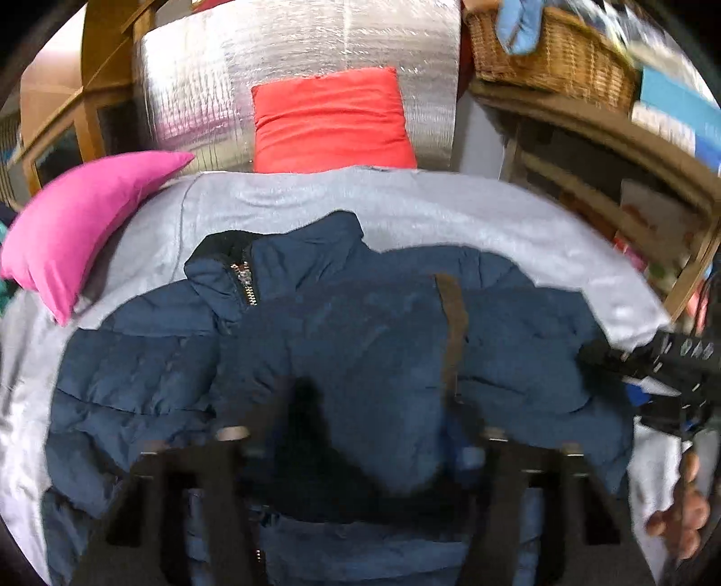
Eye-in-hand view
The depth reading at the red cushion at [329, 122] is 55cm.
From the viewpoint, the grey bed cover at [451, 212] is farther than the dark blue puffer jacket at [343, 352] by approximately 22cm.
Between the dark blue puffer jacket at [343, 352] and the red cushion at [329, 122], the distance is 62cm.
